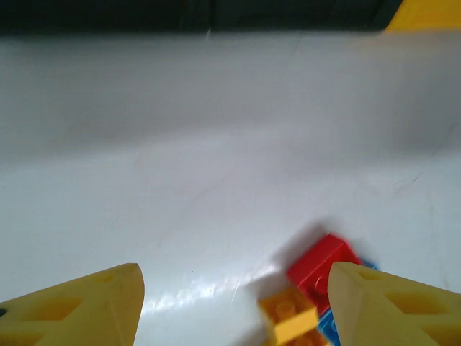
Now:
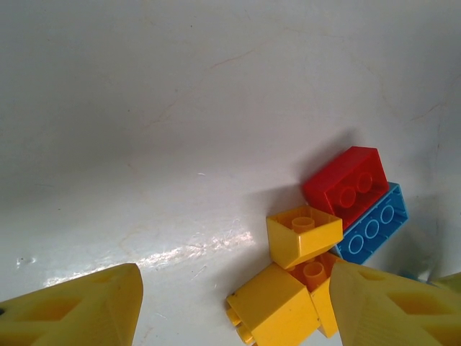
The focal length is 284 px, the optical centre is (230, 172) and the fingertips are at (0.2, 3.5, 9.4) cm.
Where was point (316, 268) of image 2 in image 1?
[305, 342]
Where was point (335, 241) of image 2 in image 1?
[310, 328]
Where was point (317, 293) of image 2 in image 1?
out of view
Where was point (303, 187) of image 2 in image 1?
[288, 272]
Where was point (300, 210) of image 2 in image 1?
[287, 293]
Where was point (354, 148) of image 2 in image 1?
[330, 235]
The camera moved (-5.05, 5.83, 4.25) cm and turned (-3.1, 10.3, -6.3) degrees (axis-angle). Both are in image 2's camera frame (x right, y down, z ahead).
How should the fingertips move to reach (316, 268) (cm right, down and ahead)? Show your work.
Match in image 1: (305, 342)
Lens distortion: small
Without the rotation = (305, 342) rotated by (3.1, -10.3, 6.3) degrees = (234, 322)
Disparity in x = 234 - 316 = -82 px
Pixels from centre = 234 - 230 = 4 px
Depth = (focal length · move right - pixels from centre · move ahead) / disparity = (284 · (-5.05) - 4 · 4.25) / (-82) = (-1434.2 - 17) / (-82) = -1451.2 / (-82) = 17.7 cm
Right of the camera = (x - centre x) · depth / focal length = (316 - 230) · 17.7 / 284 = 5.4 cm
Down from the camera = (y - centre y) · depth / focal length = (268 - 172) · 17.7 / 284 = 6.0 cm
From the fingertips = (right, down, depth) - fingertips = (5.4, 6.0, 17.7) - (0.2, 3.5, 9.4) = (5.2, 2.5, 8.3) cm
Would closing now pinch that exact spot? no
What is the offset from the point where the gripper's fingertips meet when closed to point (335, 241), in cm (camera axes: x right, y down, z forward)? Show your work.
Match in image 1: (310, 328)
Lens distortion: small
Without the rotation = (310, 328) rotated by (3.1, -10.3, 6.3) degrees = (240, 309)
Disparity in x = 240 - 335 = -95 px
Pixels from centre = 240 - 230 = 10 px
Depth = (focal length · move right - pixels from centre · move ahead) / disparity = (284 · (-5.05) - 10 · 4.25) / (-95) = (-1434.2 - 42.5) / (-95) = -1476.7 / (-95) = 15.5 cm
Right of the camera = (x - centre x) · depth / focal length = (335 - 230) · 15.5 / 284 = 5.7 cm
Down from the camera = (y - centre y) · depth / focal length = (241 - 172) · 15.5 / 284 = 3.8 cm
From the fingertips = (right, down, depth) - fingertips = (5.7, 3.8, 15.5) - (0.2, 3.5, 9.4) = (5.5, 0.3, 6.1) cm
Would closing now pinch that exact spot? no
